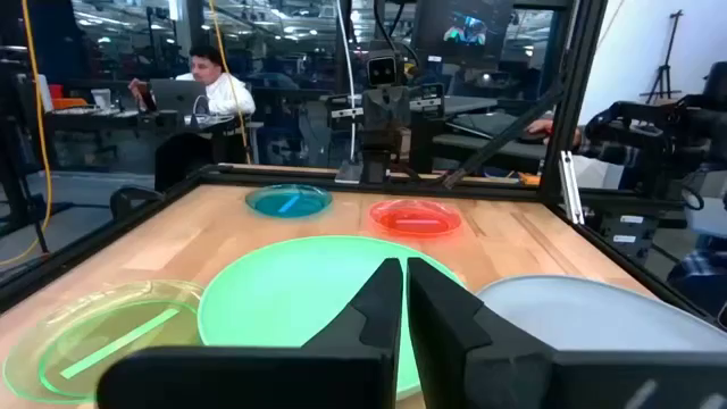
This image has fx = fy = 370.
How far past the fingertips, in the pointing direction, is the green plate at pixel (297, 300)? 249 mm
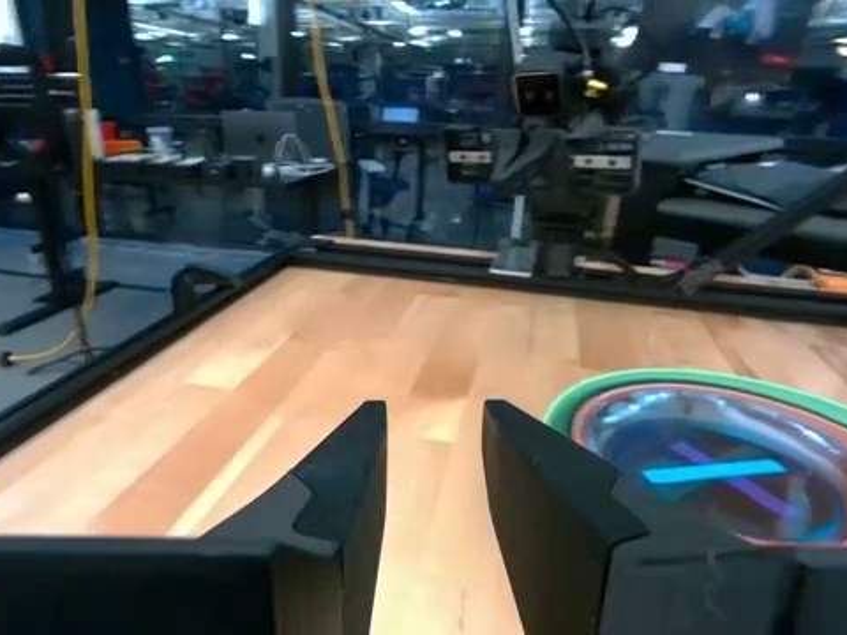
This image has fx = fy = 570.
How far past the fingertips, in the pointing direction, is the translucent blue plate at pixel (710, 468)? 195 mm
